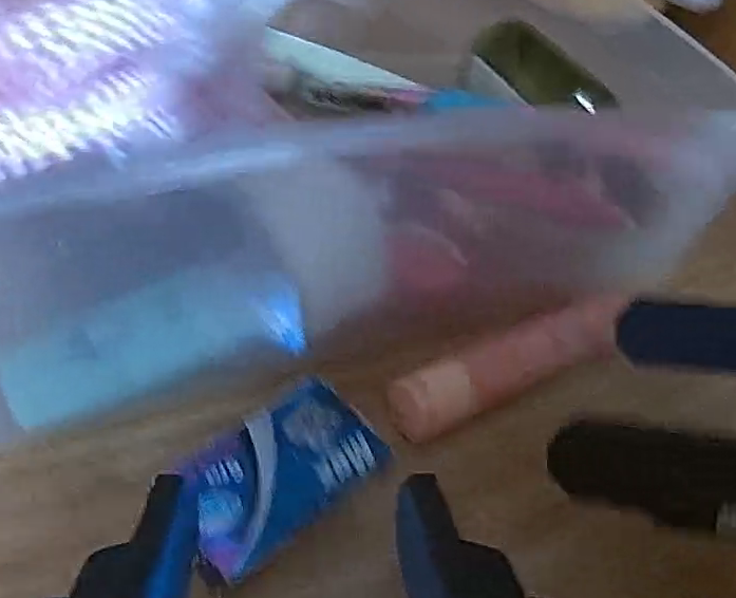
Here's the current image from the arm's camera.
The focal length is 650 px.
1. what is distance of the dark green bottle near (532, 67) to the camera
0.22 m
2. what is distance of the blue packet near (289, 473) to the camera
0.12 m
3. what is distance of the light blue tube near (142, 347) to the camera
0.12 m
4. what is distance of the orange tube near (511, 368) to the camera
0.16 m
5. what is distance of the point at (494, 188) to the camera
0.13 m
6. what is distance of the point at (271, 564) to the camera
0.13 m
